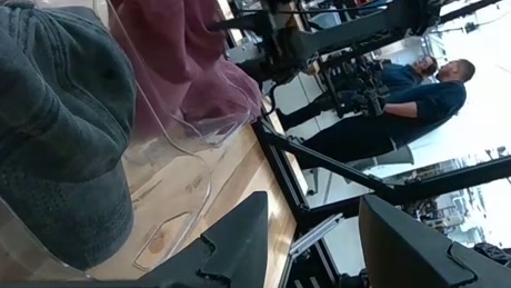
The hand-frame displacement from the fingertips to the grey hat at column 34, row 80 is 15.2 cm left, 2.4 cm up and 10.2 cm forward.
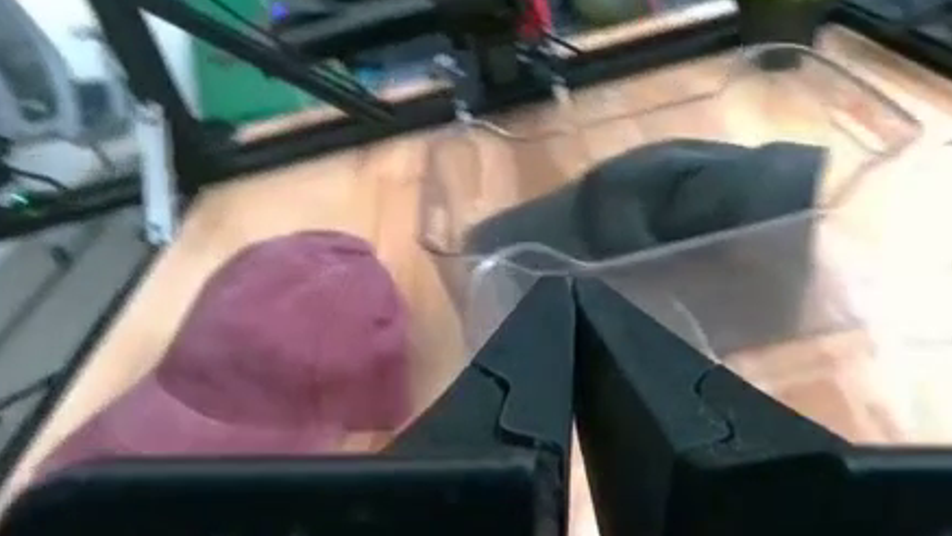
The hand-frame displacement from the fingertips to the maroon hat is 14.2 cm left, 18.3 cm down and 23.3 cm forward.
